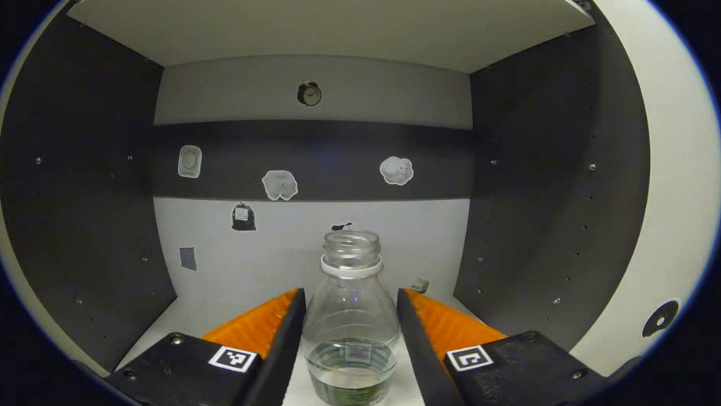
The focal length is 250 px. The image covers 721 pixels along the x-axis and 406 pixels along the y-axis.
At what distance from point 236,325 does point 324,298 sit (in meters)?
0.052

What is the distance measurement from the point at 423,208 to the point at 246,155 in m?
0.249

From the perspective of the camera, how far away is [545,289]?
19.7 cm

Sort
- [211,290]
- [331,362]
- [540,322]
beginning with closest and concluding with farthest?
[331,362]
[540,322]
[211,290]

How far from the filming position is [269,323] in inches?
4.21

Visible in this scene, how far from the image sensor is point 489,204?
12.14 inches

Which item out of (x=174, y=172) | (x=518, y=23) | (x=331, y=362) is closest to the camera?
(x=331, y=362)

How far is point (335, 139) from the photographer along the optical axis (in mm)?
302

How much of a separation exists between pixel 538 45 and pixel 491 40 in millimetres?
58

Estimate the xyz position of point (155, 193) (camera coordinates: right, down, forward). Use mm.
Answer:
(-296, -8, 273)

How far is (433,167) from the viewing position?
1.084 feet

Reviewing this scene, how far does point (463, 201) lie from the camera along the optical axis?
1.149 ft

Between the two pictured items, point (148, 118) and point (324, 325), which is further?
point (148, 118)

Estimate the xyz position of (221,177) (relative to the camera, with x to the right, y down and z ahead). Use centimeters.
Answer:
(-18.1, -3.5, 29.0)

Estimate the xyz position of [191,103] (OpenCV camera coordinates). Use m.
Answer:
(-0.233, -0.150, 0.260)

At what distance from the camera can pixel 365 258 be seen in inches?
5.04

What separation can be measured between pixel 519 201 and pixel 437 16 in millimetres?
246

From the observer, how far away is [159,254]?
28.1cm

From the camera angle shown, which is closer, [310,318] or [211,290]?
[310,318]

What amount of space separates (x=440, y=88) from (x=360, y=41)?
141 mm

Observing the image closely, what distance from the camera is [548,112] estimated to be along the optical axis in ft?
0.618

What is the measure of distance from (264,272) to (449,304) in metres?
0.291

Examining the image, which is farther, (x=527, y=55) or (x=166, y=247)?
(x=166, y=247)
